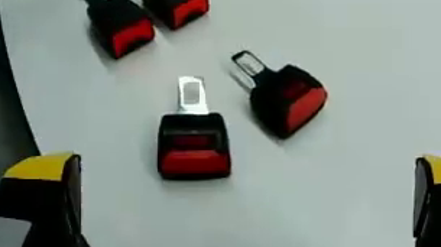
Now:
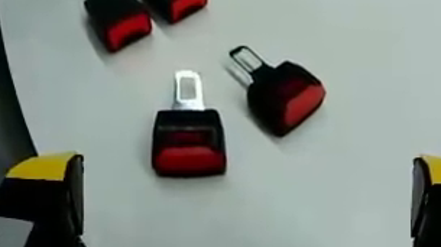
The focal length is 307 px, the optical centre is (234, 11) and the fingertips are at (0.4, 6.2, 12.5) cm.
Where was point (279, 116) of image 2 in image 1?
[282, 119]
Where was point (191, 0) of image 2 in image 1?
[193, 6]
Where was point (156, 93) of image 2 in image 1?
[160, 98]
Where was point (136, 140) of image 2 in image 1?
[141, 145]
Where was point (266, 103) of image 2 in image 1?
[269, 106]
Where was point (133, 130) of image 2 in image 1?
[138, 135]
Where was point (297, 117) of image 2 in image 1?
[299, 120]
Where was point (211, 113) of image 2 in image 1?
[215, 117]
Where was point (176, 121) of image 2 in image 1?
[181, 125]
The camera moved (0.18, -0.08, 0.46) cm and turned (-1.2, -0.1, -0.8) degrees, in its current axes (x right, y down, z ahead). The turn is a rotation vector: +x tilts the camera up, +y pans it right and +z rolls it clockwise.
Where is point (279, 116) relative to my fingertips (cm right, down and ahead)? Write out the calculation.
In image 1: (282, 119)
Lens distortion: small
Corrected for the turn = (282, 119) rotated by (1.2, 0.1, 0.8) degrees = (281, 113)
Parallax in y = 113 − 116 = -3 px, too small to triangulate
Estimated depth ≈ 21.6 cm
Right of the camera ≈ 3.3 cm
Down from the camera ≈ 7.7 cm
Offset = (right, down, depth) − fingertips = (3.3, 7.7, 21.6) − (0.4, 6.2, 12.5) = (2.9, 1.5, 9.1) cm
Is that point where the fingertips would close? no
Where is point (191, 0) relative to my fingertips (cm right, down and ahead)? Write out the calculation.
In image 1: (193, 6)
Lens distortion: small
Corrected for the turn = (193, 6) rotated by (1.2, 0.1, 0.8) degrees = (194, -1)
Parallax in x = 194 − 191 = 3 px, too small to triangulate
Estimated depth ≈ 31.7 cm
Right of the camera = (x − centre x) × depth / focal length = (191 − 234) × 31.7 / 307 = -4.4 cm
Down from the camera = (y − centre y) × depth / focal length = (0 − 11) × 31.7 / 307 = -1.1 cm
Offset = (right, down, depth) − fingertips = (-4.4, -1.1, 31.7) − (0.4, 6.2, 12.5) = (-4.8, -7.3, 19.2) cm
Is that point where the fingertips would close? no
